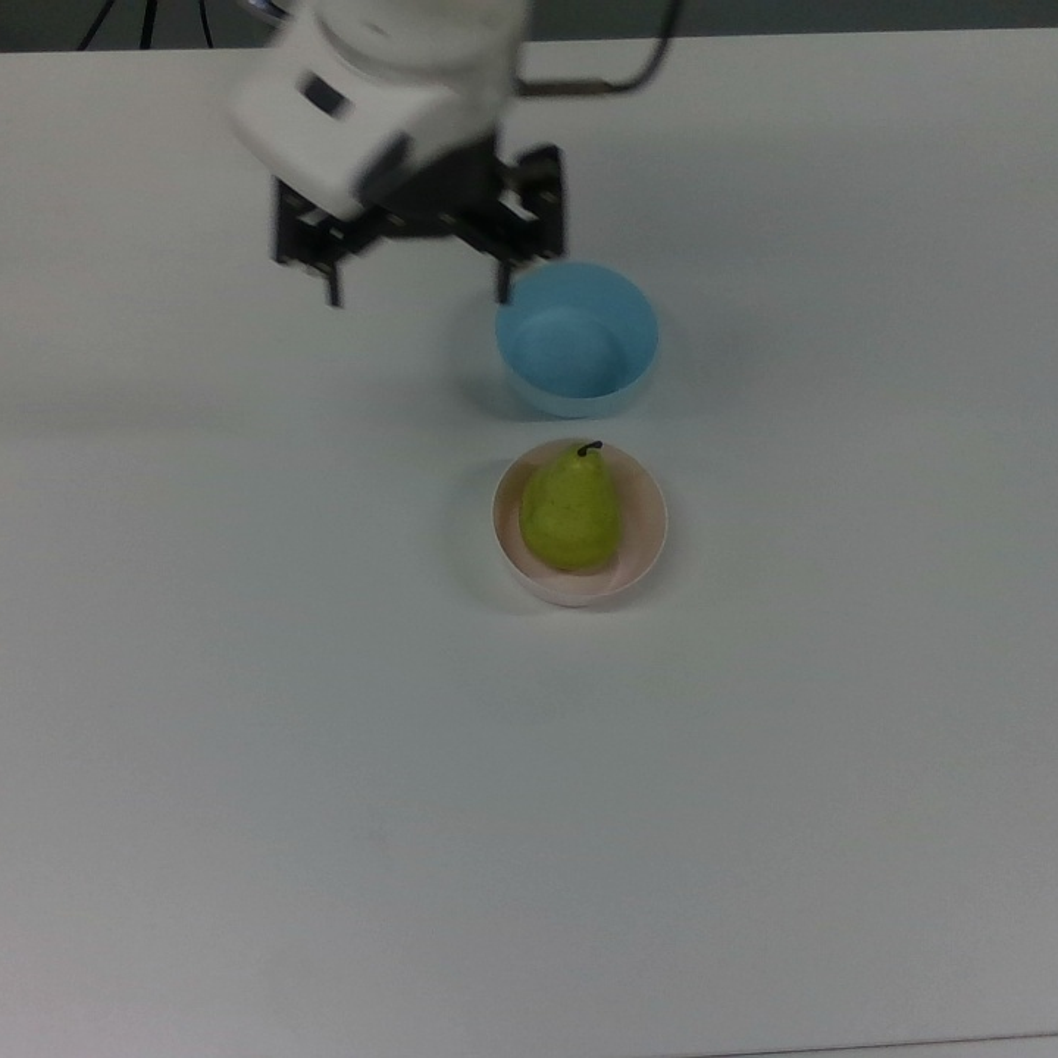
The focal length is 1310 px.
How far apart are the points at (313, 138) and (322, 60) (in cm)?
3.3
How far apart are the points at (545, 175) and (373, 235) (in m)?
0.09
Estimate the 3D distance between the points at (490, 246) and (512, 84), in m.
0.12
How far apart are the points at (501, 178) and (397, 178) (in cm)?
7.2
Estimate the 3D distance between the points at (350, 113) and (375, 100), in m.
0.01
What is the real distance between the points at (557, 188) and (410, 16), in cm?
15.8
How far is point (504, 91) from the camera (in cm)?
55.0
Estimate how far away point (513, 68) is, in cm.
54.6
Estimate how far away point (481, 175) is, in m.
0.60
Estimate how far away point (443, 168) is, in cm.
57.9
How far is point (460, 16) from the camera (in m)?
0.50
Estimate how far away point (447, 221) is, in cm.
63.9
